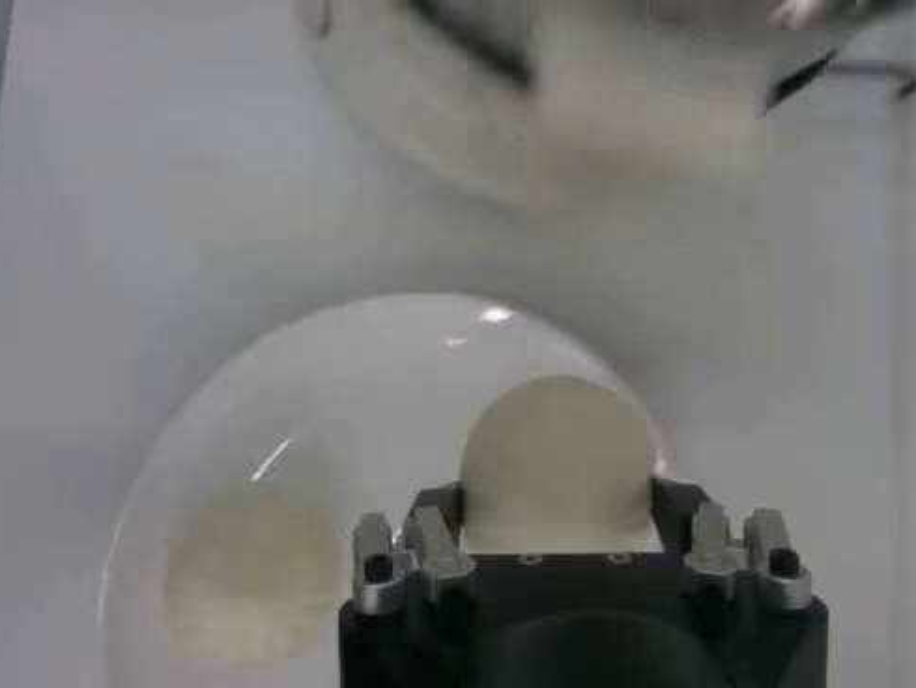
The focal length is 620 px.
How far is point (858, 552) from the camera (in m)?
0.451
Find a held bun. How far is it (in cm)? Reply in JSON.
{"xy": [556, 462], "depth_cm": 21.7}
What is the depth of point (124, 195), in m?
0.321
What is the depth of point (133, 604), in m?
0.292
